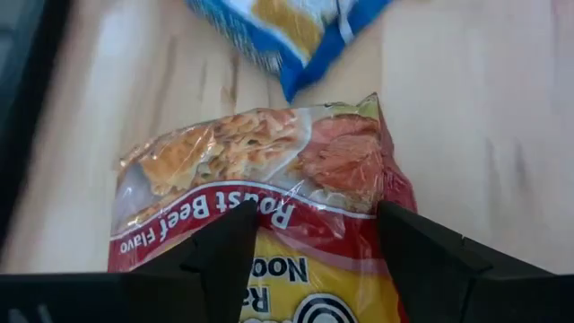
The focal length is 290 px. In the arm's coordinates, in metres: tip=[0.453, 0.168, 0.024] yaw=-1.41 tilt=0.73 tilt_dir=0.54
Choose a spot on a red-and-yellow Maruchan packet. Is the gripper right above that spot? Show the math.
Red-and-yellow Maruchan packet: pixel (301, 160)
Where the gripper would land: (316, 214)
Error right in the picture ≈ -0.004 m
Error up in the picture ≈ 0.020 m
Picture right, in the arm's axes = (cos(yaw), sin(yaw)) = (cos(-1.41), sin(-1.41)) = (0.160, -0.987)
Picture up, in the arm's axes = (-sin(yaw), cos(yaw)) = (0.987, 0.160)
Move = error right · picture right + error up · picture up = -0.004 · (0.160, -0.987) + 0.020 · (0.987, 0.160) = (0.019, 0.007) m
Goal = tip + move = (0.453, 0.168) + (0.019, 0.007) = (0.472, 0.175) m
Length of the move = √(0.019² + 0.007²) = 0.02025 m
Lined up (within 0.02 m)? 0.02025 ≥ 0.02, so no
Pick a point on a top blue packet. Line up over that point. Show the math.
Top blue packet: pixel (291, 35)
Where the gripper would land: (316, 214)
Error right in the picture ≈ -0.011 m
Error up in the picture ≈ 0.090 m
Picture right, in the arm's axes = (cos(yaw), sin(yaw)) = (cos(-1.41), sin(-1.41)) = (0.160, -0.987)
Picture up, in the arm's axes = (-sin(yaw), cos(yaw)) = (0.987, 0.160)
Move = error right · picture right + error up · picture up = -0.011 · (0.160, -0.987) + 0.090 · (0.987, 0.160) = (0.087, 0.025) m
Goal = tip + move = (0.453, 0.168) + (0.087, 0.025) = (0.540, 0.193) m
Length of the move = √(0.087² + 0.025²) = 0.091 m
Lined up to begin with (within 0.02 m)? 0.091 ≥ 0.02, so no
